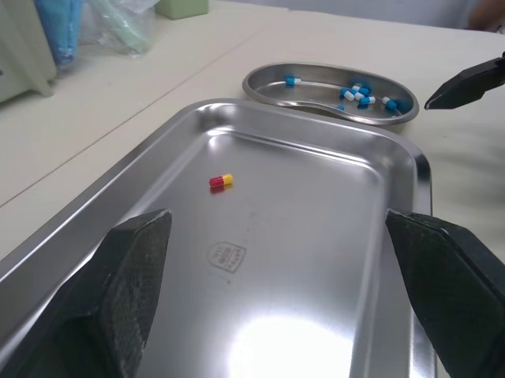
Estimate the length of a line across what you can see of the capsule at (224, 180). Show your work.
Physical span ≈ 1.9 cm
Edge pixels: (209, 184), (233, 178)
Span in the image = √((233 - 209)² + (184 - 178)²) = 25 px
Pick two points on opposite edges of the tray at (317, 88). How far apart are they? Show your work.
Physical span ≈ 17.8 cm
Edge pixels: (249, 74), (418, 109)
Span in the image = √((418 - 249)² + (109 - 74)²) = 173 px
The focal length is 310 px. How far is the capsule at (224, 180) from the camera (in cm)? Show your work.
Depth = focal length · physical span / span in the image = 310 · 1.9 / 25 = 23.6 cm
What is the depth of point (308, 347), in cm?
15.7
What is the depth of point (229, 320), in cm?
16.8
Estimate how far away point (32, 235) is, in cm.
17.7
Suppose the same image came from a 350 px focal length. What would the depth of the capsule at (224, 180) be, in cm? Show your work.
Depth = focal length · physical span / span in the image = 350 · 1.9 / 25 = 26.6 cm
